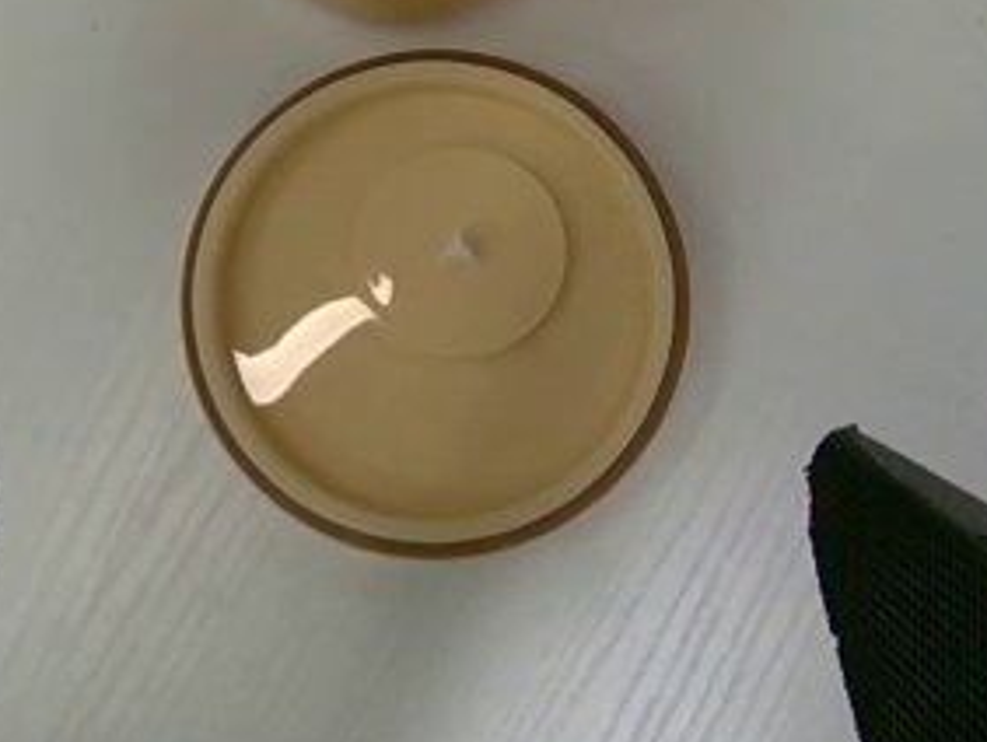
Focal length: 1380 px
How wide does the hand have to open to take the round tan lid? 10.8 cm
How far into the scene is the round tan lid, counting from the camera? 30.0 cm
